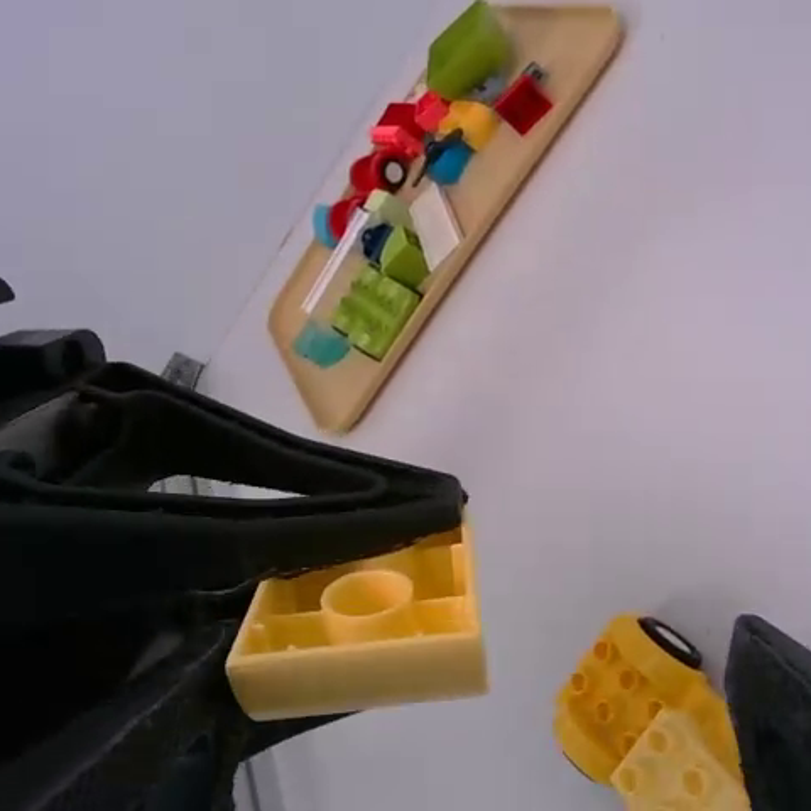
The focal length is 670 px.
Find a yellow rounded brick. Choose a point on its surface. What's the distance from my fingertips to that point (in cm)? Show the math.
Where the fingertips would meet: pixel (488, 656), depth ≈ 9.5 cm
Yellow rounded brick: pixel (364, 678), depth ≈ 8.4 cm
Ahead = object depth - fingertip depth = 8.4 - 9.5 = -1.1 cm
Right of the fingertips ≈ -1.6 cm
Down from the fingertips ≈ -0.1 cm
Distance = sqrt(ahead^2 + right^2 + down^2) = sqrt((-1.1)^2 + (-1.6)^2 + (-0.1)^2) = 1.9 cm
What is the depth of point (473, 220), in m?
0.499
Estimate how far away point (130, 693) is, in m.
0.071
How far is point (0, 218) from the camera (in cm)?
68.5
